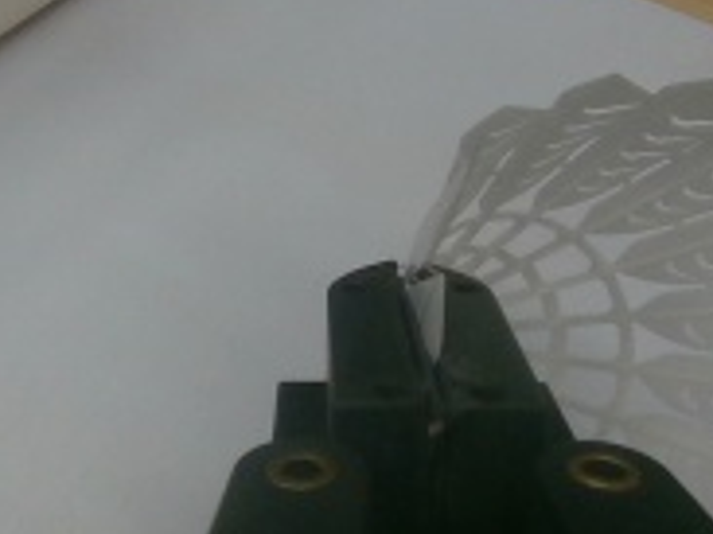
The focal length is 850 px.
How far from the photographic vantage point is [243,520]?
2.61 inches

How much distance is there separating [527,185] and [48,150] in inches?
8.67

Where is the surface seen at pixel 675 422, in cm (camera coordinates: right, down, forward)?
(5.6, 2.8, 15.2)

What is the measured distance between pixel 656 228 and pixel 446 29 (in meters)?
0.219

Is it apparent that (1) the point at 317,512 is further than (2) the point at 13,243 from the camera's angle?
No

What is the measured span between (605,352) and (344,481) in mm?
97

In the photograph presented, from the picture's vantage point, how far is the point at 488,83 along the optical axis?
0.328m

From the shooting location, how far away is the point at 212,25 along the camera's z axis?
35.3 cm

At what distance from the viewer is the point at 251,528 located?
6.6cm

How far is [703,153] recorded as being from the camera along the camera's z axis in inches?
5.51

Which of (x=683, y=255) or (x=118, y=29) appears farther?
(x=118, y=29)

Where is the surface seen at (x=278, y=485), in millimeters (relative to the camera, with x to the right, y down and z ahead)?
(-7, 18, 71)

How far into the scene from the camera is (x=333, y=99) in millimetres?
326

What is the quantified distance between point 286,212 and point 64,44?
0.133 metres

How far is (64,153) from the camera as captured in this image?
1.026 feet

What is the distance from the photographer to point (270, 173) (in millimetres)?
305

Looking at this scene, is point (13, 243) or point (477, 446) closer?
point (477, 446)
